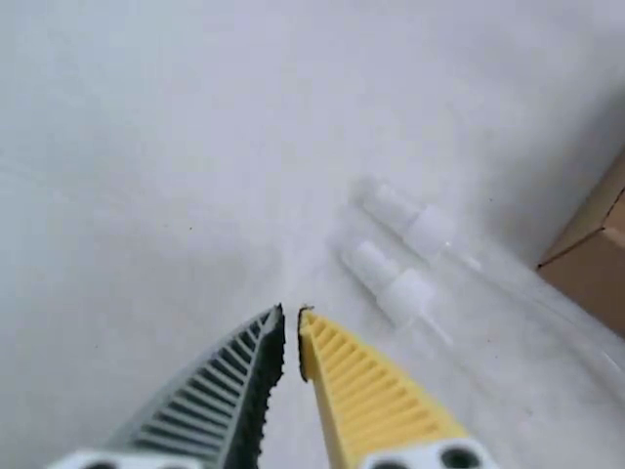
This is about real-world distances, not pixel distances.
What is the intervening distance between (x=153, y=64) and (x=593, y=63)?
216 millimetres

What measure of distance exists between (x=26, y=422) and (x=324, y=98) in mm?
183

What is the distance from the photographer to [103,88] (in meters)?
0.209

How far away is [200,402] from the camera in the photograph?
93 millimetres

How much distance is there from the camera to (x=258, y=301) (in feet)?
0.602

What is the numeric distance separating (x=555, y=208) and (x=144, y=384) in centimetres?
19.0

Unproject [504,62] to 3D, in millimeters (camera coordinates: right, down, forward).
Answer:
(99, -83, 220)

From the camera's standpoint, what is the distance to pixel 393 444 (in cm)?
8.3

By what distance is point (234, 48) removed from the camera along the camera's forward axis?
218 mm

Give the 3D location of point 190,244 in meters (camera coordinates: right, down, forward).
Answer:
(-0.048, 0.006, 0.189)

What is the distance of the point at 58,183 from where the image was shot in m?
0.194

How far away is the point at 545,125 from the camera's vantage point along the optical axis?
0.210 meters

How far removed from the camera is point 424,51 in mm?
221

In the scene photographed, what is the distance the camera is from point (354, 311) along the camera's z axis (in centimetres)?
18.2

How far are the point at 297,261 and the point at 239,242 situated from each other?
0.085 feet

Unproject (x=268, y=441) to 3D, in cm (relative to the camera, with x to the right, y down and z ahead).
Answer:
(-1.3, 8.0, 16.9)

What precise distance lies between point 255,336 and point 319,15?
0.576 feet

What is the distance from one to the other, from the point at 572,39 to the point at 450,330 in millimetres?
163
